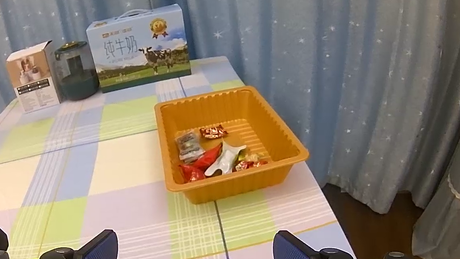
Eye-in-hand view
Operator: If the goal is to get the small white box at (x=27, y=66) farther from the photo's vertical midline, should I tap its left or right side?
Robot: right
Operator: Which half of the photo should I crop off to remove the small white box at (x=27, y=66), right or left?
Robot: left
